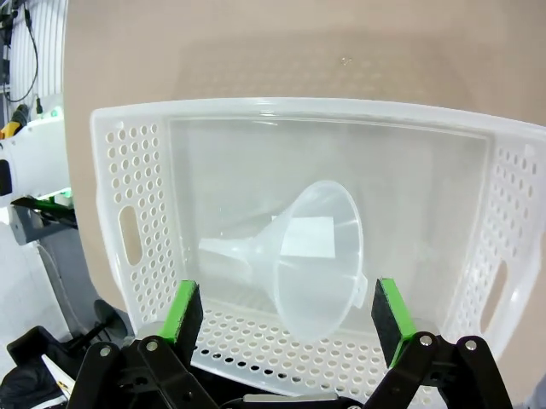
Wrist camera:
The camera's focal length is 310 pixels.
How much distance separates the camera from point <377, 138>? -> 0.201 m
Of point <472, 104> and point <403, 232>, which is a longer way from the camera? -> point <403, 232>
Depth estimate for point <201, 123>, please. -> 0.244 m
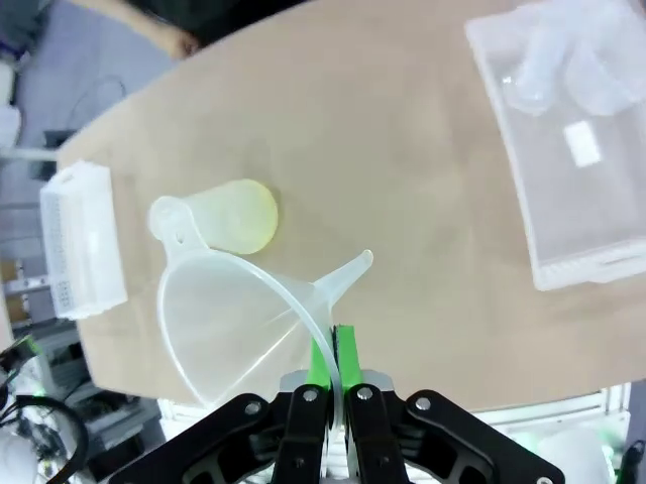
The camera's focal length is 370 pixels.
How much distance separates the camera from point <131, 388>? -> 0.664 m
Depth estimate for point <356, 290>, please. -> 0.456 m
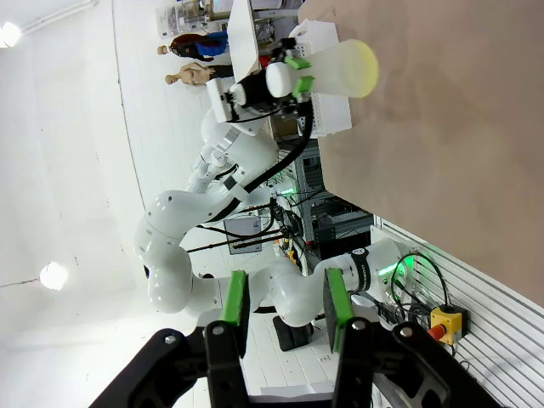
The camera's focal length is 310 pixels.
How much distance separates the camera from point <429, 392>? -> 0.079 m
Depth estimate for point <161, 52>, please. -> 3.528 m
